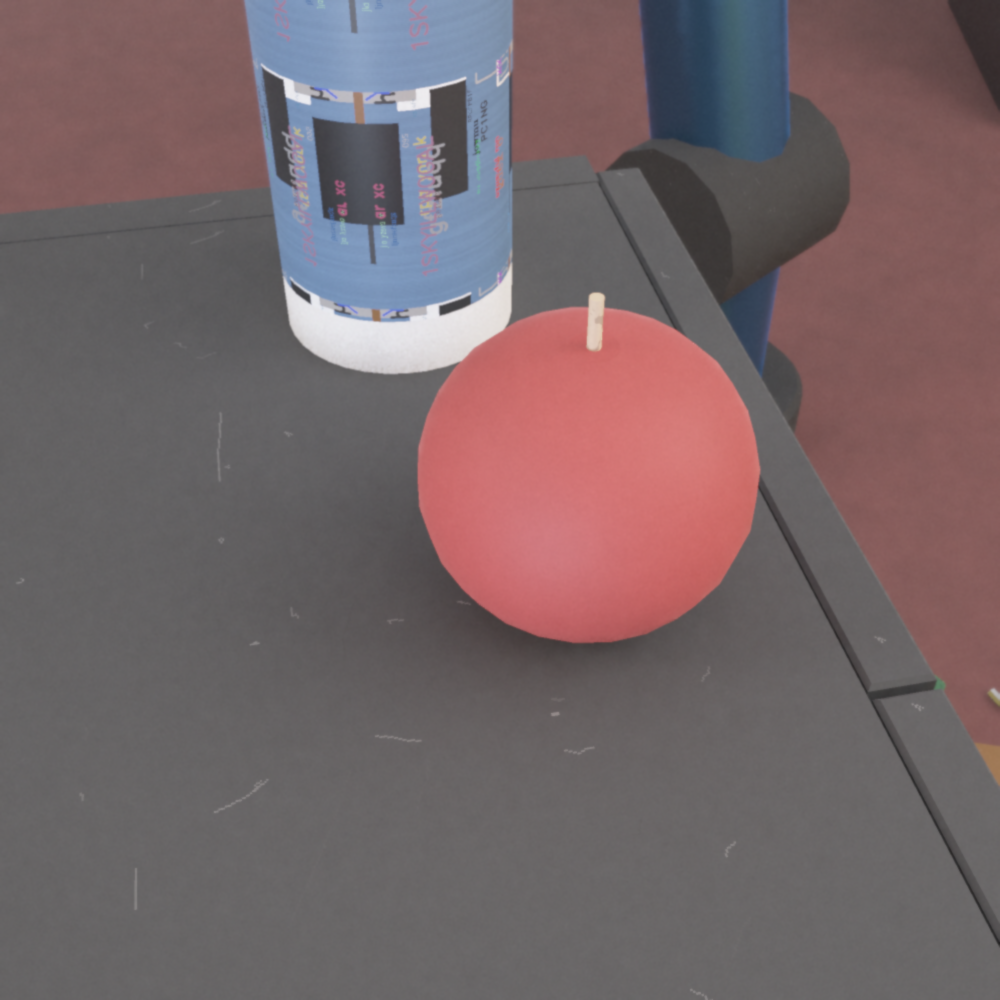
1. Estimate the true distance between the spot at (799, 298) and the spot at (725, 790).
744mm
2. the depth at the spot at (799, 298)?
915mm
3. What's the distance between the spot at (859, 719) and the spot at (521, 334)?
93mm
